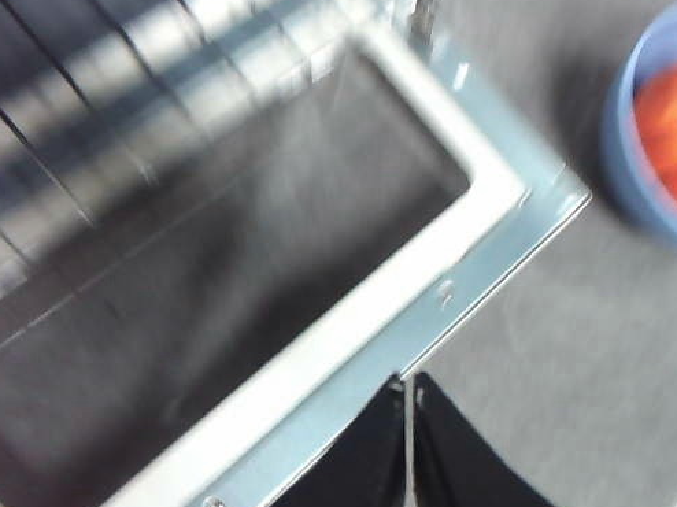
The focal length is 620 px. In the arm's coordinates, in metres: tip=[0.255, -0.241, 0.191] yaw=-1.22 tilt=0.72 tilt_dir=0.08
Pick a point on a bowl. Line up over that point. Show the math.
Bowl: pixel (633, 174)
Spot straight below the gripper: (340, 411)
Offset right in the image ≈ 0.142 m
Offset up in the image ≈ 0.113 m
Image right, in the arm's axes = (cos(yaw), sin(yaw)) = (cos(-1.22), sin(-1.22)) = (0.344, -0.939)
Image up, in the arm's axes = (-sin(yaw), cos(yaw)) = (0.939, 0.344)
Move = offset right × image right + offset up × image up = 0.142 × (0.344, -0.939) + 0.113 × (0.939, 0.344) = (0.155, -0.094) m
Goal = tip + move = (0.255, -0.241) + (0.155, -0.094) = (0.410, -0.335) m
Length of the move = √(0.155² + (-0.094)²) = 0.181 m
Lined up already (within 0.02 m)? 0.181 ≥ 0.02, so no
